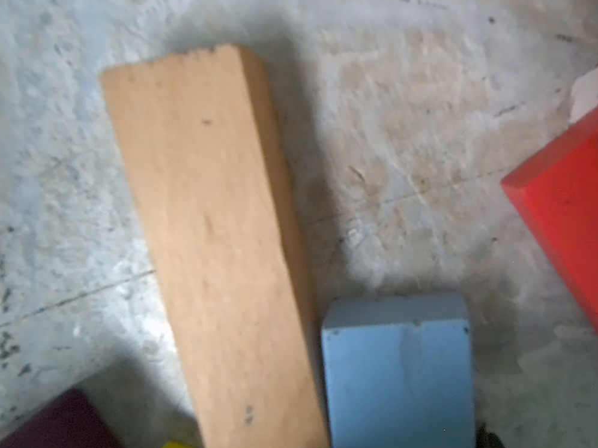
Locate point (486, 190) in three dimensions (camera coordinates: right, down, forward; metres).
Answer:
(0.039, -0.007, 0.078)

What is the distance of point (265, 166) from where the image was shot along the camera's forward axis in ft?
0.241

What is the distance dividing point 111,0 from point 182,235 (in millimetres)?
45

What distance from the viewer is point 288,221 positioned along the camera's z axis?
8.0 cm

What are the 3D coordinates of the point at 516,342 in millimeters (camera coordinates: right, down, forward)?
(49, 25, 83)

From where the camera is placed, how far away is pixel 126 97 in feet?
0.252

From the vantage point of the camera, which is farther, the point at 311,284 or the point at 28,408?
the point at 28,408

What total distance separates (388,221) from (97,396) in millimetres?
77

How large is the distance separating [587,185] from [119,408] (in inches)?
4.34

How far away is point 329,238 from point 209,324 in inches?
1.09

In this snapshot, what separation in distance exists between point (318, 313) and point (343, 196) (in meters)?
0.025

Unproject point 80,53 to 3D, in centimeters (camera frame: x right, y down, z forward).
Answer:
(-4.1, -3.1, 9.2)

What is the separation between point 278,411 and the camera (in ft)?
0.265

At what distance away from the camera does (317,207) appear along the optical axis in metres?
0.087

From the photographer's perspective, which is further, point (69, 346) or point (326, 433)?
point (69, 346)

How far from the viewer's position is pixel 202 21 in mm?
85

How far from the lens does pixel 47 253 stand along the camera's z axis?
0.333ft

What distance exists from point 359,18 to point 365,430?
7.4 cm

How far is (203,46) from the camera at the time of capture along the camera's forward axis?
0.086m

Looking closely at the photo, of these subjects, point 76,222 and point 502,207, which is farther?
point 76,222

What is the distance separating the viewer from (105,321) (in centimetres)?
10.2
